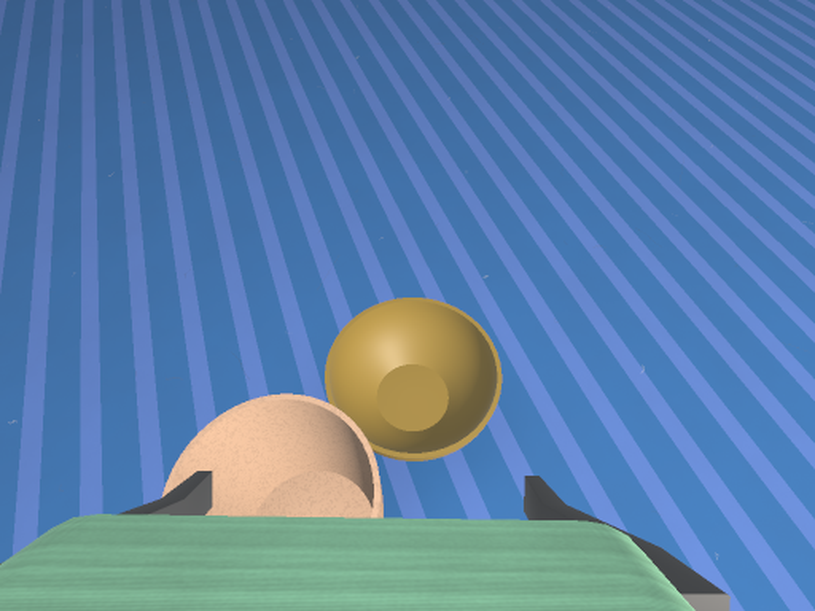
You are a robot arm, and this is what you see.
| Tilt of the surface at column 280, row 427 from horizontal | 89° |
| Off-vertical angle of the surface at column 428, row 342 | 45° |
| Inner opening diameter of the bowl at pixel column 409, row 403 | 9.3 centimetres |
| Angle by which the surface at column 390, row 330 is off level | 56° |
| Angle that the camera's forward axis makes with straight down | 34° |
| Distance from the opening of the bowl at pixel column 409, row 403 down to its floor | 3.7 centimetres |
